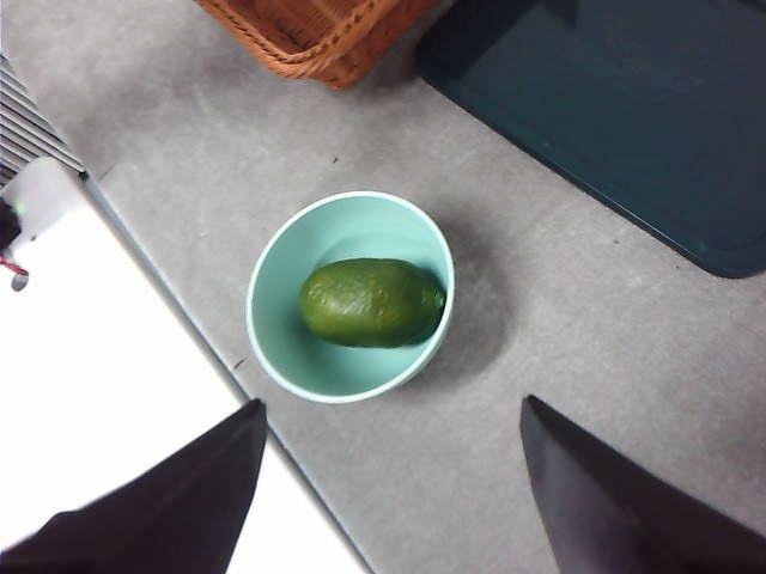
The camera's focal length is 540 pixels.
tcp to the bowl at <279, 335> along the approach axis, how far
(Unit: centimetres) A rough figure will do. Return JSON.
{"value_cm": 17}
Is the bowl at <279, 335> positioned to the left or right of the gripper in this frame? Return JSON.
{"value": "left"}
